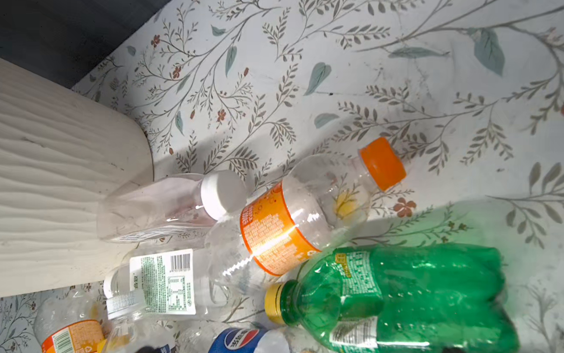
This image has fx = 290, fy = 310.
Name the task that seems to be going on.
Possibly collecting or sorting bottles
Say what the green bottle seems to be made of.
It seems to be made of translucent plastic.
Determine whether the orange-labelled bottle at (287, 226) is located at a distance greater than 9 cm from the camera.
Yes
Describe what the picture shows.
Several drink bottles, some clear and one green, lie on a white surface with a leafy floral pattern, next to a large cream-coloured ridged object.
